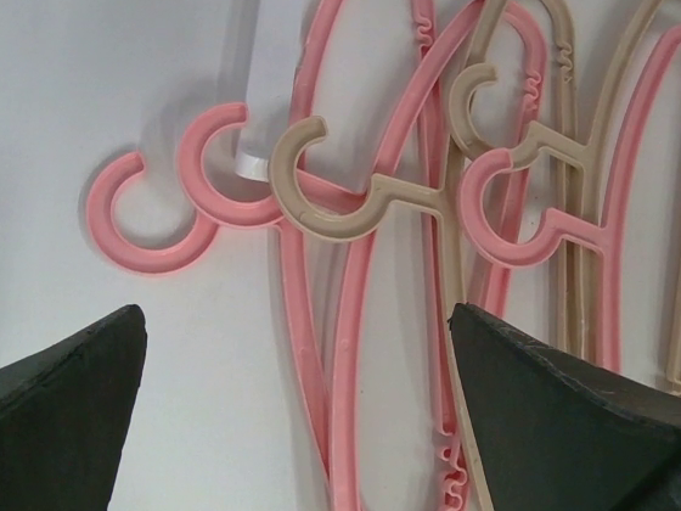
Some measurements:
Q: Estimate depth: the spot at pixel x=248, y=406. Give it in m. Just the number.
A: 0.305
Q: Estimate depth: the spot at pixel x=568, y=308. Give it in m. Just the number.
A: 0.377
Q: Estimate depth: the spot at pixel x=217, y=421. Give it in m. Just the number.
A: 0.299
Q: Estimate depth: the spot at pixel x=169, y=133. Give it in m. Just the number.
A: 0.323
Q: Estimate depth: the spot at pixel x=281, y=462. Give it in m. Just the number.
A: 0.304
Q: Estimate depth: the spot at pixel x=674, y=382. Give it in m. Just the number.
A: 0.386
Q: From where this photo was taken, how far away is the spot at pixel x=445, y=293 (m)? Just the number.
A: 0.344
